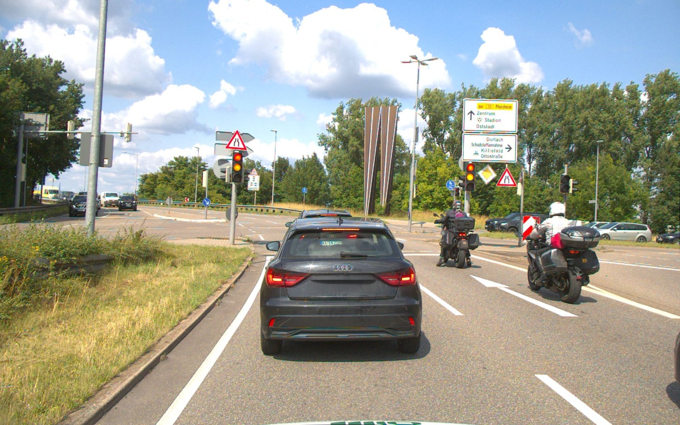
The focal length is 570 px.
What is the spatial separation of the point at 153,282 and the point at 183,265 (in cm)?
340

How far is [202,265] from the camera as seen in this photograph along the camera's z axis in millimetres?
13426

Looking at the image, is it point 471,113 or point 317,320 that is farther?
point 471,113

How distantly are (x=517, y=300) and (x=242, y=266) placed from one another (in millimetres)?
7123

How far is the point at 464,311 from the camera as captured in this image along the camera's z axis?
8657 mm

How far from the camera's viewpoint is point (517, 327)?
24.8ft

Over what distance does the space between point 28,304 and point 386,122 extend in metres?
59.2

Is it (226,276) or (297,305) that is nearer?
(297,305)

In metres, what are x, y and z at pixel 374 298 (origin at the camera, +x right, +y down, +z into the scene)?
(0.28, 0.84, 5.67)

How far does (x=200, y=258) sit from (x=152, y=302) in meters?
6.88

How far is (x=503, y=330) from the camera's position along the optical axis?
24.1 ft

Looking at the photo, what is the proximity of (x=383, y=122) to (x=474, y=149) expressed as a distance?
41500 millimetres

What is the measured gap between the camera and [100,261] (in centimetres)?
1059

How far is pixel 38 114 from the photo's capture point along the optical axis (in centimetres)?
4221

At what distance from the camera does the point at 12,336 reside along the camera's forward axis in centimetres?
550

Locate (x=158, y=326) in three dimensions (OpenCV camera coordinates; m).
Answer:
(-2.21, 1.31, 6.74)

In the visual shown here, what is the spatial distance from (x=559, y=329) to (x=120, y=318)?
18.4 ft

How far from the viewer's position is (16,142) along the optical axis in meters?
45.6

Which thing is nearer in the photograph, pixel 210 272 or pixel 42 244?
pixel 42 244

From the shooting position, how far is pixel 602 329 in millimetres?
7473

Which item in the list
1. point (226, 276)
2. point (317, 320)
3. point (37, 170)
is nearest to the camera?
point (317, 320)

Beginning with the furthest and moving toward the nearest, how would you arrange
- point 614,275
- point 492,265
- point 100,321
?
point 492,265 → point 614,275 → point 100,321

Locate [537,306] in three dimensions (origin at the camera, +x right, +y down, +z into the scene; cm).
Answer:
(311, 150, 923)
